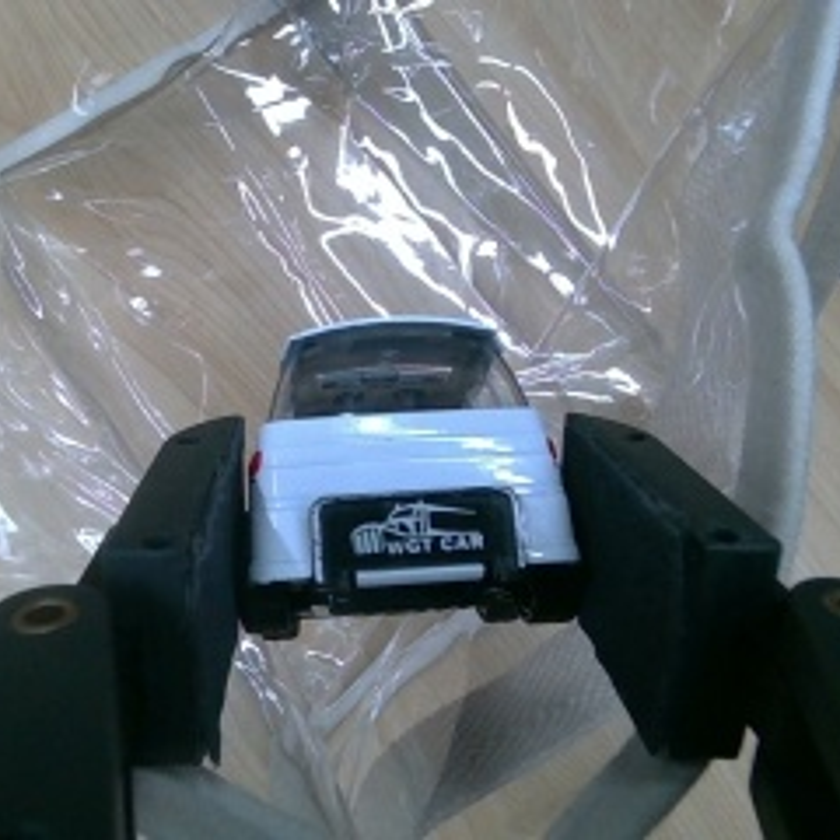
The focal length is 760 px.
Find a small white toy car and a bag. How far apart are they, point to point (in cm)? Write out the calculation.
Small white toy car: pixel (404, 474), depth ≈ 9.2 cm
Bag: pixel (120, 281), depth ≈ 28.3 cm
Gap in the image plane ≈ 10.6 cm
Depth gap = 28.3 − 9.2 = 19.1 cm
Straight-line distance = √(gap in the image plane² + depth gap²) = √(10.6² + 19.1²) = 21.8 cm
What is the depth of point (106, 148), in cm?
29.0
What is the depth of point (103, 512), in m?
0.265
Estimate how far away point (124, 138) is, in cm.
29.1
